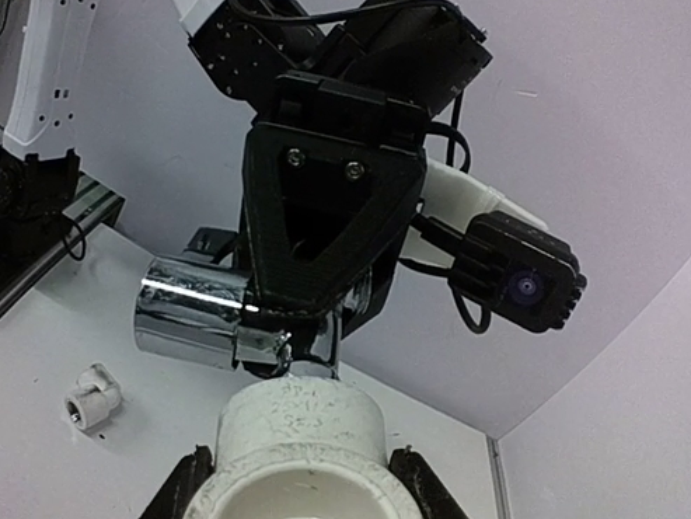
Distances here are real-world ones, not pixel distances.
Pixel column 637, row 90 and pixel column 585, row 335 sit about 0.382 metres from each other.
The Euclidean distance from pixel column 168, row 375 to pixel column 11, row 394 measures 0.182 metres.
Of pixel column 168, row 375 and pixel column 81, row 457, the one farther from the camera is pixel column 168, row 375.
